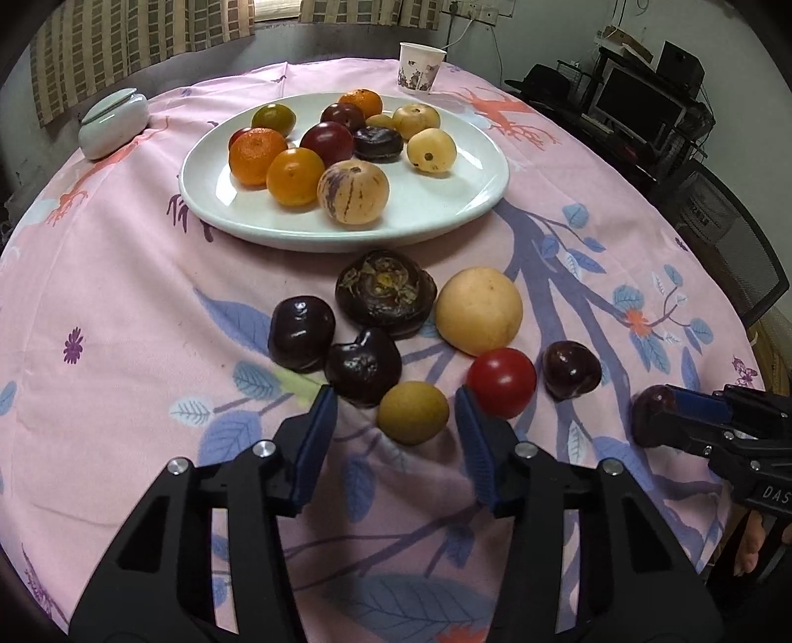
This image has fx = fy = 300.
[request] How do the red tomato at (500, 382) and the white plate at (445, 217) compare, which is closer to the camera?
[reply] the red tomato
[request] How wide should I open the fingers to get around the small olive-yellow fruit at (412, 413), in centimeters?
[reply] about 2.7 centimeters
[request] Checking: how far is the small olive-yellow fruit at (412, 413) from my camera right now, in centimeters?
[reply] about 10.7 centimeters
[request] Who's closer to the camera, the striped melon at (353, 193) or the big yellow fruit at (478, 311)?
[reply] the big yellow fruit
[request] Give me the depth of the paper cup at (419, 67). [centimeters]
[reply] about 34.0 centimeters
